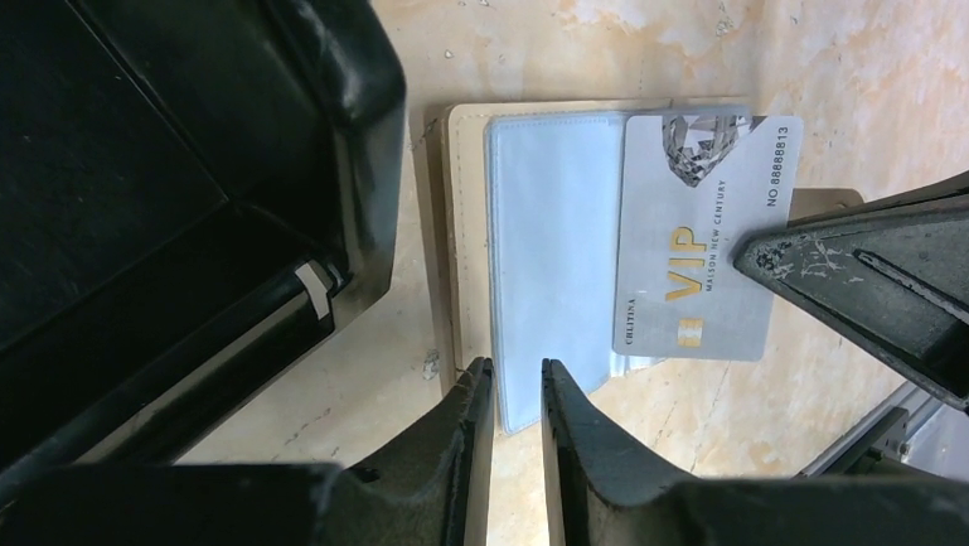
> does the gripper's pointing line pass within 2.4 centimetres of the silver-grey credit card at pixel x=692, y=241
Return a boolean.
False
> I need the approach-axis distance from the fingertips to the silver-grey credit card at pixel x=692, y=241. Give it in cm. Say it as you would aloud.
Five centimetres
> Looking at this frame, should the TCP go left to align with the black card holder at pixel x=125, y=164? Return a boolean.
True
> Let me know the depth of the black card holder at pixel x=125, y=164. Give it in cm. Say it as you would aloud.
Ten centimetres
